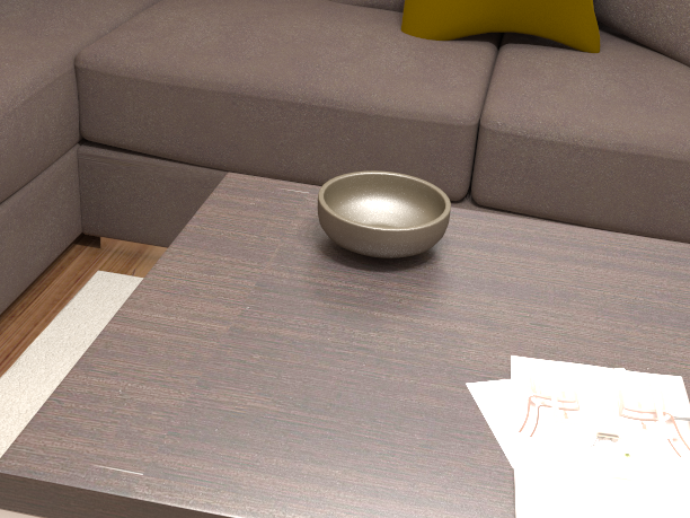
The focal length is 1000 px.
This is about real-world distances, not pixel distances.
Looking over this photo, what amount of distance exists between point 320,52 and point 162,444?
4.91 ft

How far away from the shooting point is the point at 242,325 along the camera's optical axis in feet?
4.71

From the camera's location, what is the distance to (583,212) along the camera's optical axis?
92.0 inches

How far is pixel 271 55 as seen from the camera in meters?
2.46

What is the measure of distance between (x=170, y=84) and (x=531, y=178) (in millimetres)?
889

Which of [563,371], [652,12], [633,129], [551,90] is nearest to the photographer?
[563,371]

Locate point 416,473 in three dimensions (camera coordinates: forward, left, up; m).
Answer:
(1.18, -0.08, -0.25)

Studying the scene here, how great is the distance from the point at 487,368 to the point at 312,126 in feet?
3.72

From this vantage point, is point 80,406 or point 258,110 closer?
point 80,406

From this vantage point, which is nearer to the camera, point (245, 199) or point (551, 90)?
point (245, 199)

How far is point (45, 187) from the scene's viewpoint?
2430 mm

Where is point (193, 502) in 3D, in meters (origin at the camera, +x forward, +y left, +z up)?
(1.12, 0.17, -0.27)

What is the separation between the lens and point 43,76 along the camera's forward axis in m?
2.33

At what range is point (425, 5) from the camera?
8.81ft

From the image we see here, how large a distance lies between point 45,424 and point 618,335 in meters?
0.81

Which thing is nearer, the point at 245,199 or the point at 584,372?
the point at 584,372

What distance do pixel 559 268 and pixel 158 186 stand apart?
4.10 feet

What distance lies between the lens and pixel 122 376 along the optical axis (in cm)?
131

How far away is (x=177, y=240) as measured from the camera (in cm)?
164

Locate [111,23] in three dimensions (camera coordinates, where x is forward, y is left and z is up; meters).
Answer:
(2.68, 0.62, 0.63)

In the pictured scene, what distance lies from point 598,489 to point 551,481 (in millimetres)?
54

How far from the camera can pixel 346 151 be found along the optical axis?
2.39 metres

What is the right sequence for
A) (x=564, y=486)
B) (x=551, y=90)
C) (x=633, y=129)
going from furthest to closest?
(x=551, y=90)
(x=633, y=129)
(x=564, y=486)
